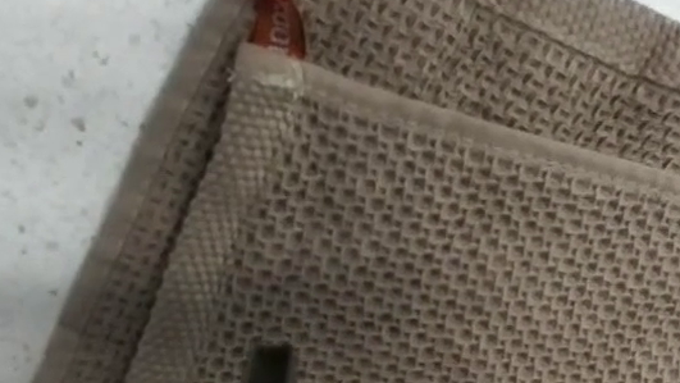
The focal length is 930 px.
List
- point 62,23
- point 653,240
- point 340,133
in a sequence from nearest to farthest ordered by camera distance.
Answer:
1. point 62,23
2. point 340,133
3. point 653,240

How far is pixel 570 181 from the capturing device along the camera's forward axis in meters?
0.268

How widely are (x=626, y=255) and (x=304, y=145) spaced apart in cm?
10.5

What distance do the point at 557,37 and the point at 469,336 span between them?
89 mm

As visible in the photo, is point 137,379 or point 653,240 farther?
point 653,240

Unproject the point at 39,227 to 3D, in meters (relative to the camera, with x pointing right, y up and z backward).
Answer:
(-0.078, -0.010, -0.245)

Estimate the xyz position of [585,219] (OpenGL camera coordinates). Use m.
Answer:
(0.072, -0.008, -0.272)

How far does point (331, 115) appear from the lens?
9.76 inches

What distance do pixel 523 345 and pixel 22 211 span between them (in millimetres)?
148

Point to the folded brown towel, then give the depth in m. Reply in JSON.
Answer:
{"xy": [491, 285], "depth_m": 0.272}

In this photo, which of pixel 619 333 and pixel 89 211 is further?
pixel 619 333

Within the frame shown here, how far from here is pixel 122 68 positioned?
0.237 m

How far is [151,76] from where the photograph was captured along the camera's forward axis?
0.239 metres

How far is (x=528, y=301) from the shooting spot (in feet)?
0.905

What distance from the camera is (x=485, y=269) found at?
270 mm

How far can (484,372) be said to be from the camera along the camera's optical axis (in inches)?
11.03

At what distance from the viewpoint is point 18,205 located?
0.242 metres

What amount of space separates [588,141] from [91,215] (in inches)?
5.44
